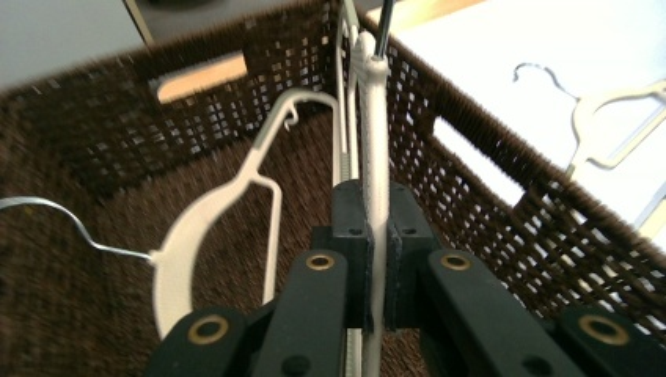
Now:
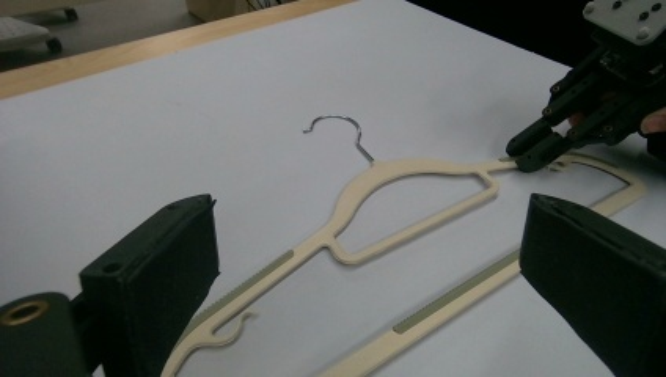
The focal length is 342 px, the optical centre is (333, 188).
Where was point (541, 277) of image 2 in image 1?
on the gripper
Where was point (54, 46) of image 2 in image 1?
out of view
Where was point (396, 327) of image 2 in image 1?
out of view
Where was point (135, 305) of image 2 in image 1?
on the gripper
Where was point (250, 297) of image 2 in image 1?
hidden
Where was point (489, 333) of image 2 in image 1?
out of view
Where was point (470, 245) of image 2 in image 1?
out of view
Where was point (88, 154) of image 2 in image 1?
hidden
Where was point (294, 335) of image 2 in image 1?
hidden
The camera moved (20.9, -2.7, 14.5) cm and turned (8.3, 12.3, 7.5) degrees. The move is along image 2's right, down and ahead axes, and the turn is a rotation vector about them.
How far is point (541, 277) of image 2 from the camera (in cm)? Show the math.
In image 1: it moves with the camera, so can't triangulate
Estimated depth ≈ 8.6 cm
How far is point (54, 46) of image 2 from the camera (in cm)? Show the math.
In image 1: out of view, so can't triangulate
Estimated depth ≈ 148.6 cm
